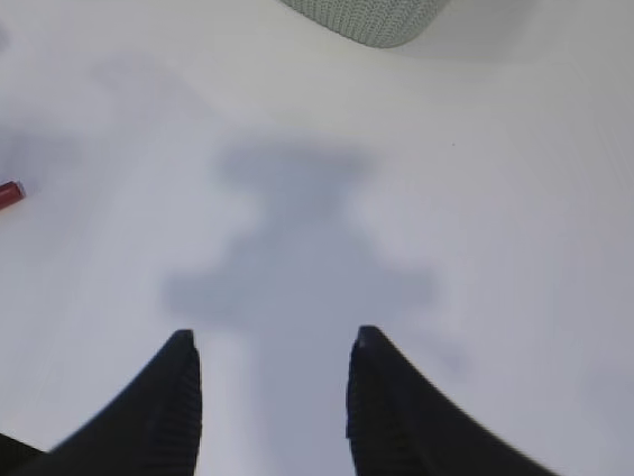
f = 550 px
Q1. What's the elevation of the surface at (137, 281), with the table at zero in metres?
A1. ~0.000 m

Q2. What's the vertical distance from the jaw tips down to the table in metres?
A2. ~0.222 m

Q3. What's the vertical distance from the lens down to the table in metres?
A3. ~0.346 m

